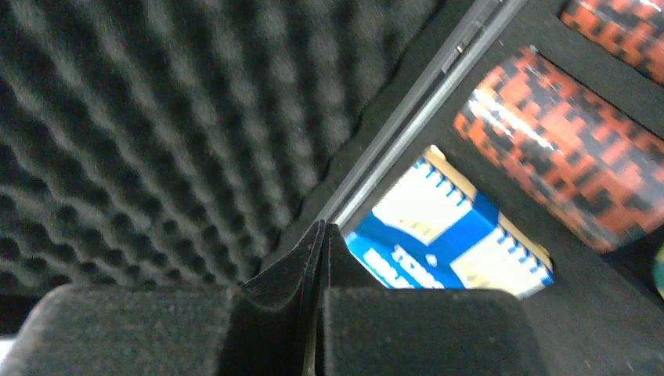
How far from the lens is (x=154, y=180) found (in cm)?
17.3

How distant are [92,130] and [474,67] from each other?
16.1cm

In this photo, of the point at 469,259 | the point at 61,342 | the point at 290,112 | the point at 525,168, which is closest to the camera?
the point at 61,342

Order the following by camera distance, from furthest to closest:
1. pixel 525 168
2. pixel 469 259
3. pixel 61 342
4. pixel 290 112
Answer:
pixel 290 112 → pixel 469 259 → pixel 525 168 → pixel 61 342

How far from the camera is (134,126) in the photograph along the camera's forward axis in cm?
15.0

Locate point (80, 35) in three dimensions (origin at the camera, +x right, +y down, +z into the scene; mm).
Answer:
(-93, -54, 121)

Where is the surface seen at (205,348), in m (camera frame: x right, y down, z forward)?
(-0.012, 0.014, 0.030)

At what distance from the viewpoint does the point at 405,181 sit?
0.142 meters

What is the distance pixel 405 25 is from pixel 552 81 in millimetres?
62

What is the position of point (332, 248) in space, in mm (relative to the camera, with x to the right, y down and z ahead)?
(-2, 20, 107)

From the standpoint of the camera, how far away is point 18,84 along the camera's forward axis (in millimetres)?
127

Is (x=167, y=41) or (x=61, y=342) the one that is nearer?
(x=61, y=342)

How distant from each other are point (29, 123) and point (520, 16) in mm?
194

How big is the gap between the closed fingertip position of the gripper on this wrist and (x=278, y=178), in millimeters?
52

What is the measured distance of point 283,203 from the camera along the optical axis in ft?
0.649

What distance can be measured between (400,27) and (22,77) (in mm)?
148

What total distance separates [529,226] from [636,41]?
0.069 meters

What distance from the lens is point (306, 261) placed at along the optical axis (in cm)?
9.6

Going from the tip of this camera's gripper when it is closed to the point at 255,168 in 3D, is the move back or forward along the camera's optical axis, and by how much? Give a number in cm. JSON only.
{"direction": "forward", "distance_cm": 3.1}

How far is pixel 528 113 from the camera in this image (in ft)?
0.367

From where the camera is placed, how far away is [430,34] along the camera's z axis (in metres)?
0.141

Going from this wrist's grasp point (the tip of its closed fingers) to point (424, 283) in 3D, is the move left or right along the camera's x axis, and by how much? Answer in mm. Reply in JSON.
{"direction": "right", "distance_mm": 44}

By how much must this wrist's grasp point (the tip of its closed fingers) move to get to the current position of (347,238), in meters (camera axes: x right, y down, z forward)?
(0.010, 0.007, 0.019)

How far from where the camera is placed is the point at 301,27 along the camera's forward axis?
0.137 meters

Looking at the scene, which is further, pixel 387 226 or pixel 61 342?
pixel 387 226

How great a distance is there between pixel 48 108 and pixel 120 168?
3.8 cm
